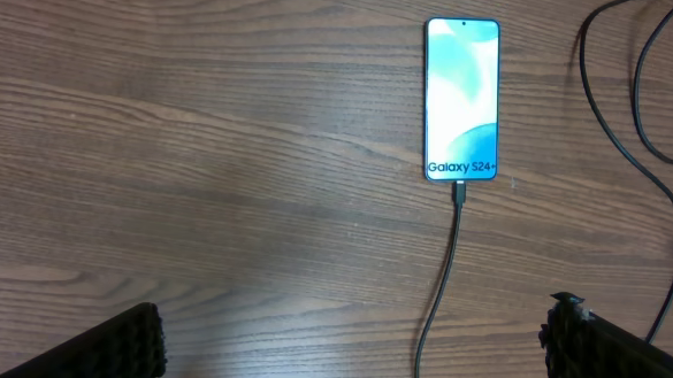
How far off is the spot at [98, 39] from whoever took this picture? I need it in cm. About 33.0 centimetres from the camera.
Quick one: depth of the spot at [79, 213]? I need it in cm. 33.9 centimetres or so.
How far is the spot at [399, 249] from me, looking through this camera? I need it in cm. The camera is 37.7 centimetres from the spot at [399, 249].
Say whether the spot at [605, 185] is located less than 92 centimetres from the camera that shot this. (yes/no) yes
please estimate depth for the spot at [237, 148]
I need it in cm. Approximately 35.1 centimetres.
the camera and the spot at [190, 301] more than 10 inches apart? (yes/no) yes
